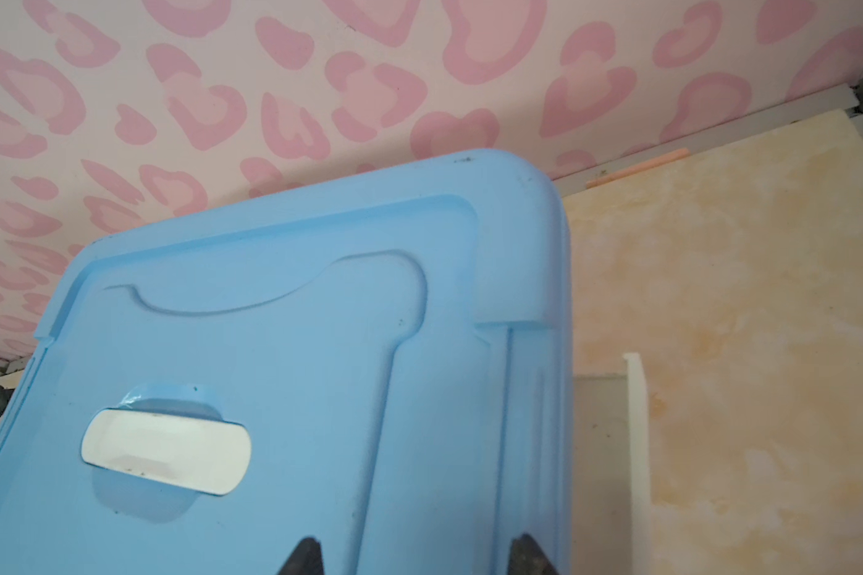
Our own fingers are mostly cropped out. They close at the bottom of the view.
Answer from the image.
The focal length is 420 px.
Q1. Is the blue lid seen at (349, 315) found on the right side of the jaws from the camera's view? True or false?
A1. False

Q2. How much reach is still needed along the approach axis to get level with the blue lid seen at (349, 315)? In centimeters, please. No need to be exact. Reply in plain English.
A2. Moving straight along its axis, the tool tip reaches the level of the blue lid seen at (349, 315) after 8 cm.

